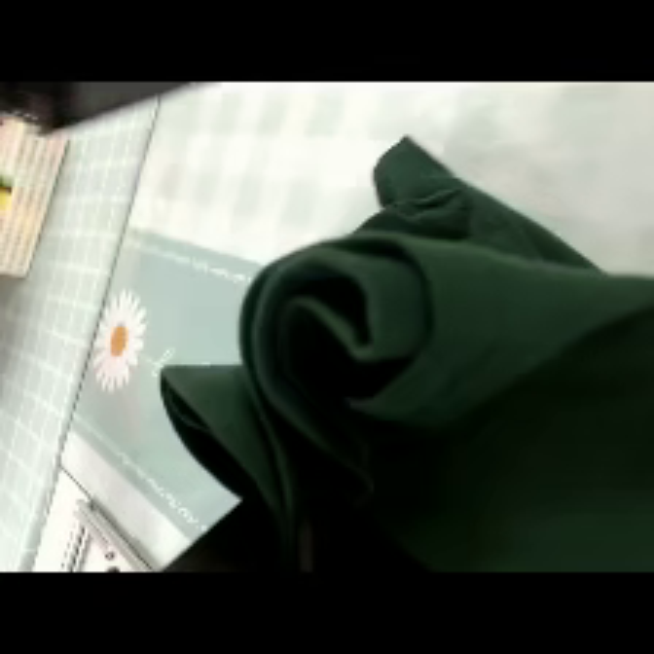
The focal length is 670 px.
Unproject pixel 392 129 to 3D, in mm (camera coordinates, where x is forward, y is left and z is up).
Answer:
(526, -85, 184)

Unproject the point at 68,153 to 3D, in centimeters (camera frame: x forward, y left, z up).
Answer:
(105.0, 33.7, 33.0)

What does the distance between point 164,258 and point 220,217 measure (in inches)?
4.17

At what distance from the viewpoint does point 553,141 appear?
424 mm

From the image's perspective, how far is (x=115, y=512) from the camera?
758 millimetres

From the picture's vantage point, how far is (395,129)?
523 millimetres

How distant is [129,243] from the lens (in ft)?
2.77

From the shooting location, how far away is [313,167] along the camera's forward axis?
23.40 inches

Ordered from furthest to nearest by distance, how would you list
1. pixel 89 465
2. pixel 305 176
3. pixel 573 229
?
1. pixel 89 465
2. pixel 305 176
3. pixel 573 229

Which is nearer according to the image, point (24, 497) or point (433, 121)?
point (433, 121)

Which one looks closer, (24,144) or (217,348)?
(217,348)

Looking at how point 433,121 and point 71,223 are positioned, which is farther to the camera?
point 71,223

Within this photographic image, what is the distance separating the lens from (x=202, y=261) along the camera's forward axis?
70.9 cm

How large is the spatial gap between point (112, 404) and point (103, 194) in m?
0.31

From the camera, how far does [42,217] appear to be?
43.29 inches

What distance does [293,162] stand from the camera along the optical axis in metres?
0.62

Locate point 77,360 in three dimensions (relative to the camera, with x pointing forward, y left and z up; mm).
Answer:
(902, 278, 4)

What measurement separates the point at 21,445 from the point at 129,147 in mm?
464

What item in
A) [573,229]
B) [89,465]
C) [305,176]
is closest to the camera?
[573,229]

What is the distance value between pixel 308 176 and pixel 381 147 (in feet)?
0.29

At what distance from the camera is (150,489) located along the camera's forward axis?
2.319ft

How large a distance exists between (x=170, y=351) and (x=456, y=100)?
1.273 ft

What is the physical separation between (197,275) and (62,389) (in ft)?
1.06
